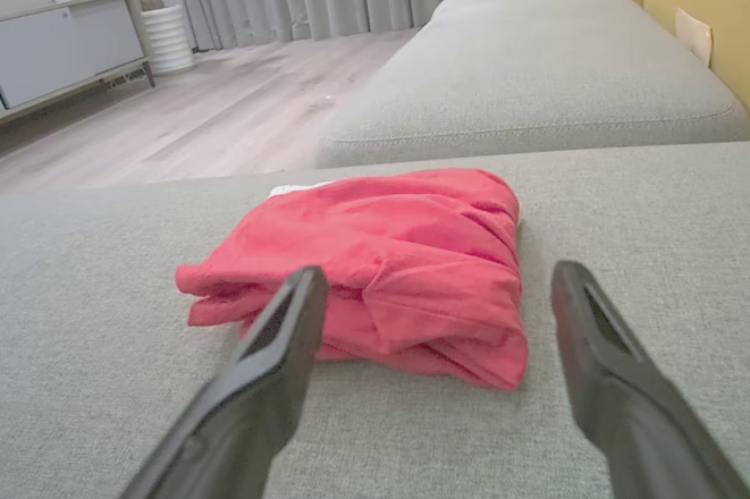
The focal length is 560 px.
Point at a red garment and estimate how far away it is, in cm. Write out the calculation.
Location: (427, 221)
Opposite edges: (229, 236), (520, 284)
Apparent size = √((520 − 229)² + (284 − 236)²) = 295 px
Physical size ≈ 13.9 cm
Depth = focal length × physical size ÷ apparent size = 560 × 13.9 ÷ 295 = 26.4 cm
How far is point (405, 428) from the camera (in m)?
0.227
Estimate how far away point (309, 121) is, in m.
2.081
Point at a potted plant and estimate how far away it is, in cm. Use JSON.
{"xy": [170, 57], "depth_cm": 334.4}
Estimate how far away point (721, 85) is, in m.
0.699
